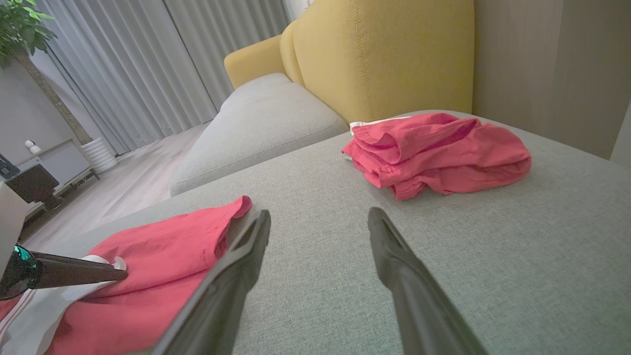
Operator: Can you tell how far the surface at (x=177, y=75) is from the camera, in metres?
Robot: Depth: 3.325 m.
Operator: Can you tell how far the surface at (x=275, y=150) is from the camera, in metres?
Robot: Depth: 0.676 m.
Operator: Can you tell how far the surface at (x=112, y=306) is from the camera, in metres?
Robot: Depth: 0.226 m.
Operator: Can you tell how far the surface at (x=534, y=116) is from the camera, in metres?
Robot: Depth: 0.502 m.
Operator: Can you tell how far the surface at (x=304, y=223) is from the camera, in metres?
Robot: Depth: 0.267 m.
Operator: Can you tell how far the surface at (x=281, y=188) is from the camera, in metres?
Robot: Depth: 0.344 m.
